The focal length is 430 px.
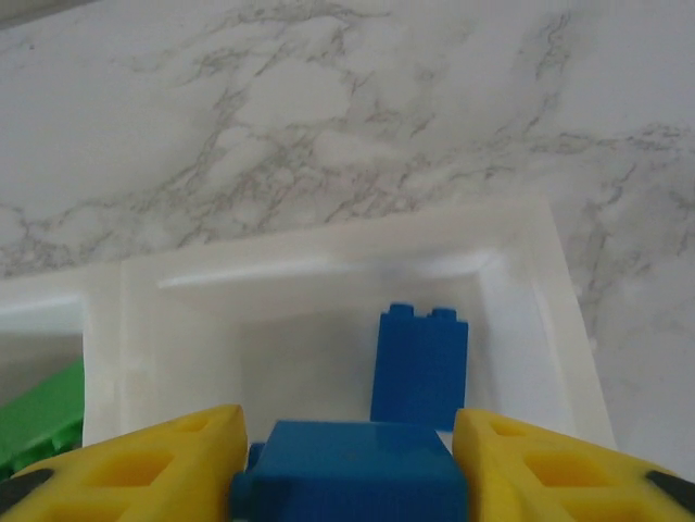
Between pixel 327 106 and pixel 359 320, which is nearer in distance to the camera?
pixel 359 320

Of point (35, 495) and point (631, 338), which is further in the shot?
point (631, 338)

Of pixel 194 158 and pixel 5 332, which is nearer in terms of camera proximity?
pixel 5 332

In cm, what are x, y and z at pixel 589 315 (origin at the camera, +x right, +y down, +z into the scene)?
(10.5, 2.2, 18.4)

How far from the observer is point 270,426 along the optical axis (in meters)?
0.178

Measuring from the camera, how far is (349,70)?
0.223 metres

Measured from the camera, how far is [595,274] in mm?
188

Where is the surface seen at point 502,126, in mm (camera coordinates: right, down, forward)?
(76, -68, 209)

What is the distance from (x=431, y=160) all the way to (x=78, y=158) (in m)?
0.181

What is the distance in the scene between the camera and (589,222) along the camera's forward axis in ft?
0.637

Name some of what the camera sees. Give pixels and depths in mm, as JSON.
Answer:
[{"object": "blue brick", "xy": [348, 480], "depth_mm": 71}]

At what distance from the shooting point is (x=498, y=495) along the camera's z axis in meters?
0.067

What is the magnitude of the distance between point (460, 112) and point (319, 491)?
0.192 m

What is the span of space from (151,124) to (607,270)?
234 millimetres

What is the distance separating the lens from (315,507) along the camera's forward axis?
0.230 ft

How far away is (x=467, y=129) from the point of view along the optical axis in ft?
0.689

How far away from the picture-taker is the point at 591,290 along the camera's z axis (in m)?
0.186

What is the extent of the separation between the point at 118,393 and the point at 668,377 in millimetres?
203
